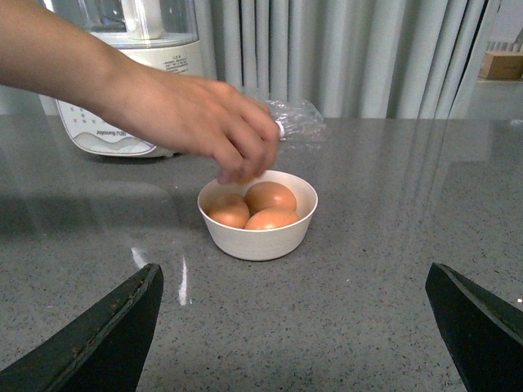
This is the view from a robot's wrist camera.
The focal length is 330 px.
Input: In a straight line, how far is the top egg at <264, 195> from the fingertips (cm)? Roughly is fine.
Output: 25
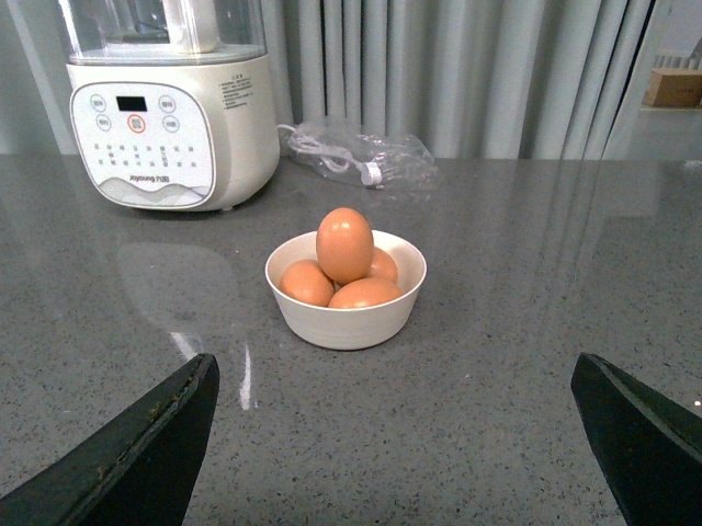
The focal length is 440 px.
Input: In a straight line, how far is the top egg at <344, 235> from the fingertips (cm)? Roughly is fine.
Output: 21
